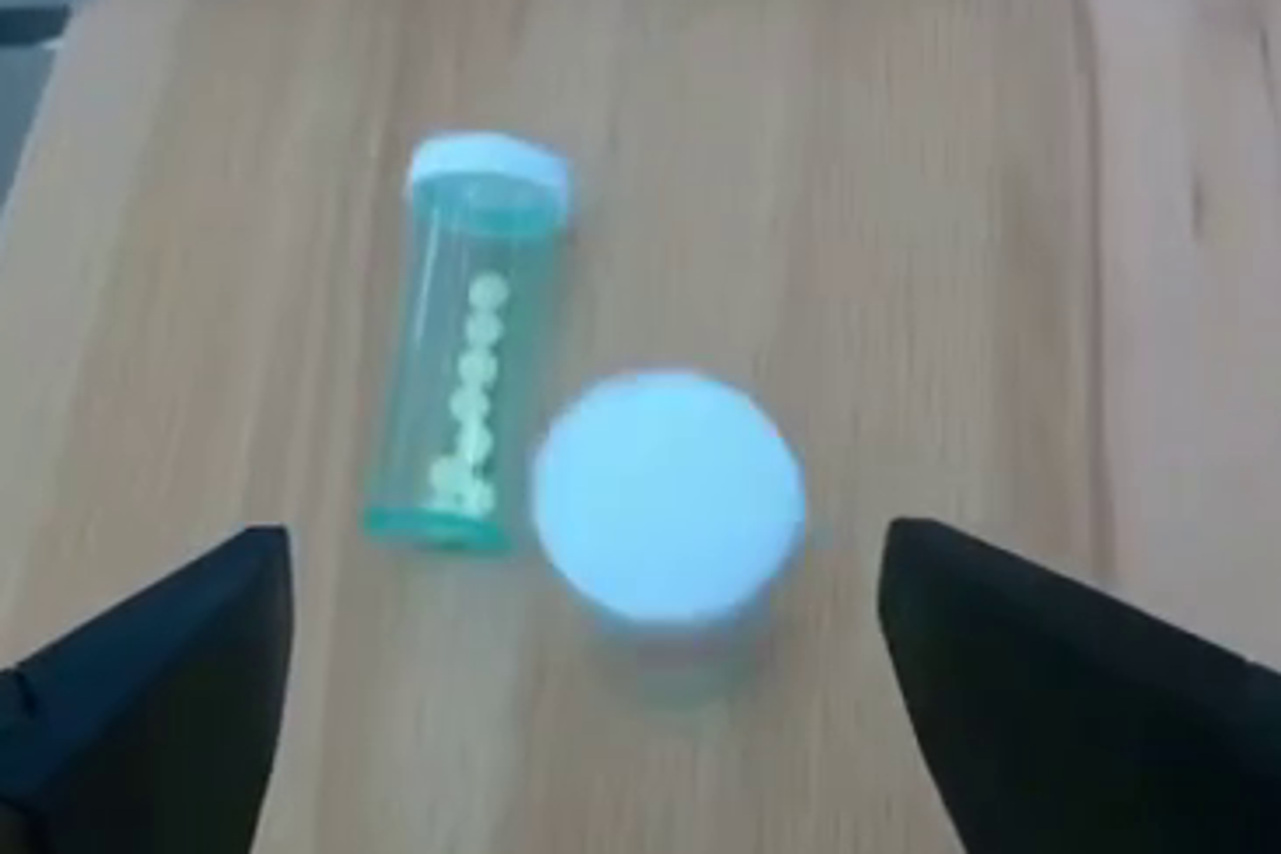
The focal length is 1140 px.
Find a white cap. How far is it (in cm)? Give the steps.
Location: (666, 477)
Edges: (572, 404), (762, 594)
Size in the image = √((762 − 572)² + (594 − 404)²) = 269 px
Real size ≈ 2.7 cm
Depth = focal length × real size ÷ size in the image = 1140 × 2.7 ÷ 269 = 11.4 cm
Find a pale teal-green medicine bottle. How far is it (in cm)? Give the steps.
Location: (488, 180)
Edges: (443, 546), (496, 133)
Size in the image = √((496 − 443)² + (546 − 133)²) = 416 px
Real size ≈ 6.5 cm
Depth = focal length × real size ÷ size in the image = 1140 × 6.5 ÷ 416 = 17.8 cm
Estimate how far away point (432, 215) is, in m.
0.18
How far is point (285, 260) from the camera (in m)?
0.21
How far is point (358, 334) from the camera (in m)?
0.20
